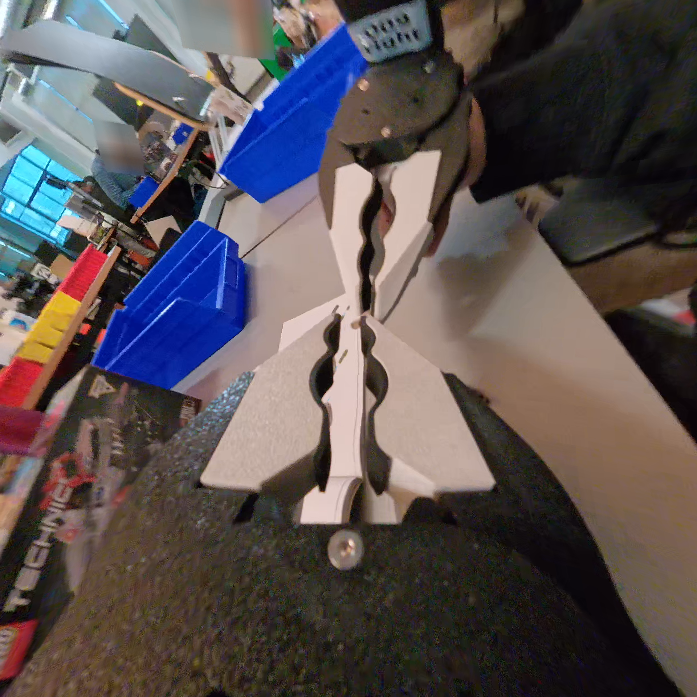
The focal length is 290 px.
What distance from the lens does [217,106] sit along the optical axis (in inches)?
35.11

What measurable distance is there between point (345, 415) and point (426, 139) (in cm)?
20.7

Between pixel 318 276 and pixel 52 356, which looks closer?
pixel 318 276

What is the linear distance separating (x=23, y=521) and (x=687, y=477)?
446 mm

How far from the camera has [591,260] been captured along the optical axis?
239 millimetres

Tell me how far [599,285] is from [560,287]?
0.833 m

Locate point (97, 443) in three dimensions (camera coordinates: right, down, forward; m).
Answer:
(-0.263, 0.100, 0.307)

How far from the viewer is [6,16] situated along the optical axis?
390.6 cm

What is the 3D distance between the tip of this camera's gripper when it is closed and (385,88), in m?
0.145

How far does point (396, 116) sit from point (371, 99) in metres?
0.024

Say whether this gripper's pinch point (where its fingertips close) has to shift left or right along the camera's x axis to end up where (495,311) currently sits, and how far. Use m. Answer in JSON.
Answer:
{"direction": "right", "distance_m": 0.111}

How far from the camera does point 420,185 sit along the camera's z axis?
0.161 metres

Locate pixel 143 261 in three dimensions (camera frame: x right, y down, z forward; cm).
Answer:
(-344.4, -147.0, 492.3)

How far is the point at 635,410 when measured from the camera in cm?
15.3

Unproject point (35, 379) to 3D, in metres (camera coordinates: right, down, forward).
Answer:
(-1.428, 0.143, 1.335)

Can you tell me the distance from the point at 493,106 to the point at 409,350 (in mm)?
208

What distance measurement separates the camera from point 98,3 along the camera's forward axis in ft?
15.509

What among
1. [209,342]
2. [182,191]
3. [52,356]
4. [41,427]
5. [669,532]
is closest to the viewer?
[669,532]

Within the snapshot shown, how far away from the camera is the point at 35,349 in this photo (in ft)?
4.595

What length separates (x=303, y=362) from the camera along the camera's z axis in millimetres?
101

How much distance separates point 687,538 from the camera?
126mm

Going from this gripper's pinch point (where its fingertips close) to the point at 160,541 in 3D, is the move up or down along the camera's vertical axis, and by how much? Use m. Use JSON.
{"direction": "down", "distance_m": 0.050}

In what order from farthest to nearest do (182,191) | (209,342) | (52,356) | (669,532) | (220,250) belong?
(182,191), (52,356), (220,250), (209,342), (669,532)

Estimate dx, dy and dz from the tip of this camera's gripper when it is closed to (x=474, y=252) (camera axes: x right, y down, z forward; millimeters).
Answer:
(110, -70, 103)

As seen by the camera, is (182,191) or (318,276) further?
(182,191)

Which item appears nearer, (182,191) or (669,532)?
(669,532)

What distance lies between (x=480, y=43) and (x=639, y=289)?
74.2 cm
